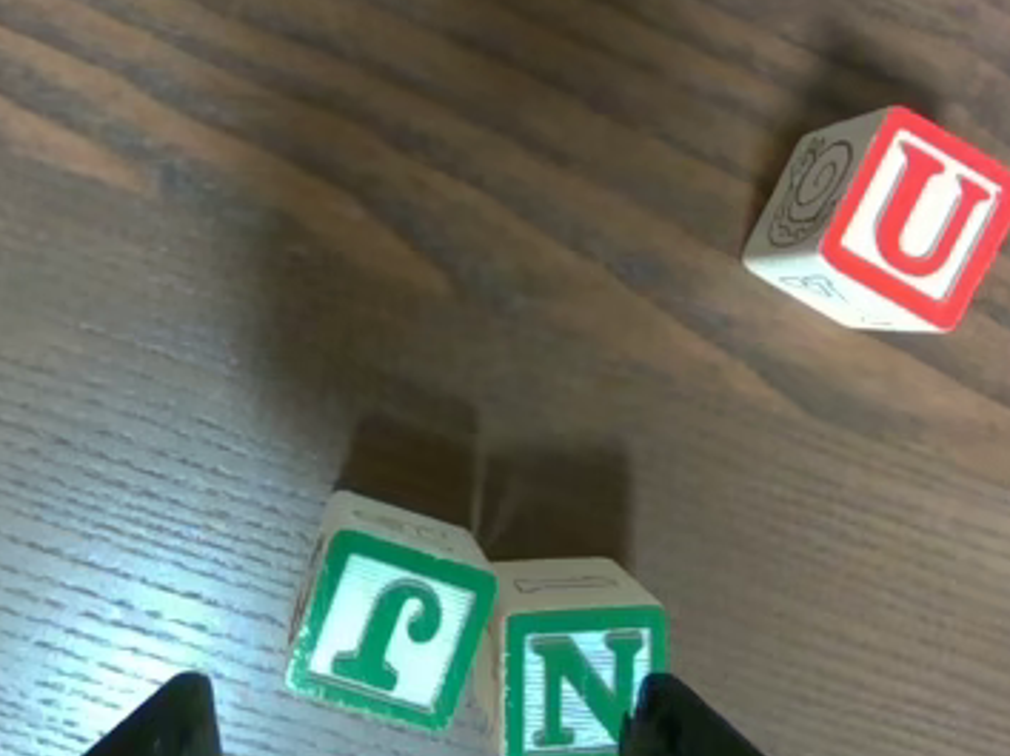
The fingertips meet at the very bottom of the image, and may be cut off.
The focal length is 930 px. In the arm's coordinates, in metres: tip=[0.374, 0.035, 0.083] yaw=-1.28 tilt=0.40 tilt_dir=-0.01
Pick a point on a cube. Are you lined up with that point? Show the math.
Cube: at (398, 589)
Where the gripper would land: (363, 575)
Gap right in the picture ~ 0.005 m
Gap up in the picture ~ -0.003 m
Picture right, in the arm's axes = (cos(yaw), sin(yaw)) = (cos(-1.28), sin(-1.28)) = (0.287, -0.958)
Picture up, in the arm's axes = (-sin(yaw), cos(yaw)) = (0.958, 0.287)
Move = gap right * picture right + gap up * picture up = 0.005 * (0.287, -0.958) + (-0.003) * (0.958, 0.287) = (-0.001, -0.006) m
New position = tip + move = (0.374, 0.035) + (-0.001, -0.006) = (0.373, 0.029) m
Distance to move = sqrt((-0.001)**2 + (-0.006)**2) = 0.006 m
Lined up (within 0.02 m)? 0.006 < 0.02, so yes
